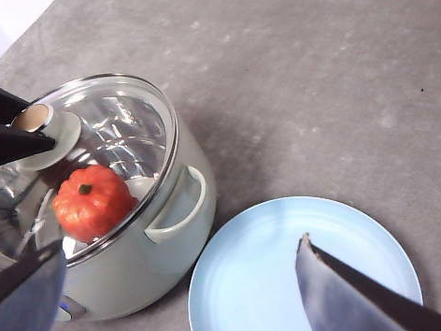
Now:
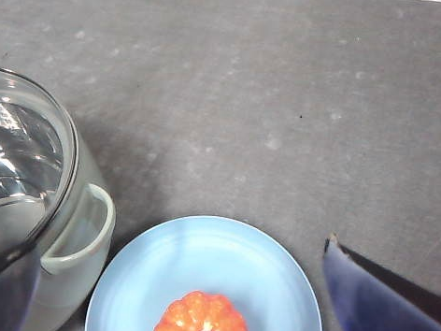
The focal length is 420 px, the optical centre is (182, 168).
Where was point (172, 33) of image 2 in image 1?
[283, 12]
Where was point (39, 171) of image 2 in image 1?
[153, 155]
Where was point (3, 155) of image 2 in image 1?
[123, 142]
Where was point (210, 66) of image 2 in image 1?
[322, 43]
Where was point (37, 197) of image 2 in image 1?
[152, 177]
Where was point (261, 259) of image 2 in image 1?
[363, 241]
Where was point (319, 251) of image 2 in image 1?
[431, 235]
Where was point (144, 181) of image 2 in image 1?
[248, 163]
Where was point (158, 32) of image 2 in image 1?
[269, 13]
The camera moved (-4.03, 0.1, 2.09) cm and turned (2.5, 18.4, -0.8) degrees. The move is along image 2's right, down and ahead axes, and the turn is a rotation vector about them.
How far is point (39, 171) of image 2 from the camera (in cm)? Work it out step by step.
Same point in image 1: (153, 155)
Lens distortion: small
With the camera's turn undone = (153, 155) rotated by (-2.5, -18.4, 0.8) degrees = (9, 172)
Shift in x = 9 - 39 = -30 px
Pixels from centre = 9 - 182 = -173 px
Depth = (focal length × move right - pixels from centre × move ahead) / shift = (420 × (-4.03) - (-173) × 2.09) / (-30) = (-1692.6 - (-361.57)) / (-30) = -1331.03 / (-30) = 44.4 cm
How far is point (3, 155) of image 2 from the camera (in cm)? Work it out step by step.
Same point in image 1: (123, 142)
Lens distortion: small
With the camera's turn undone = (123, 142) rotated by (-2.5, -18.4, 0.8) degrees = (-26, 157)
Shift in x = -26 - 3 = -29 px
Pixels from centre = -26 - 182 = -208 px
Depth = (focal length × move right - pixels from centre × move ahead) / shift = (420 × (-4.03) - (-208) × 2.09) / (-29) = (-1692.6 - (-434.72)) / (-29) = -1257.88 / (-29) = 43.4 cm
